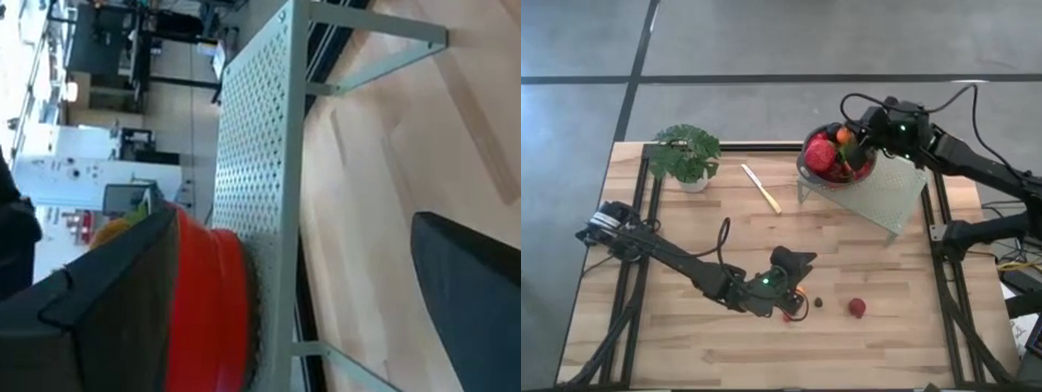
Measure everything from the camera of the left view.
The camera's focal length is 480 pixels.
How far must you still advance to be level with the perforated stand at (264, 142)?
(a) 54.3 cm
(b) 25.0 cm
b
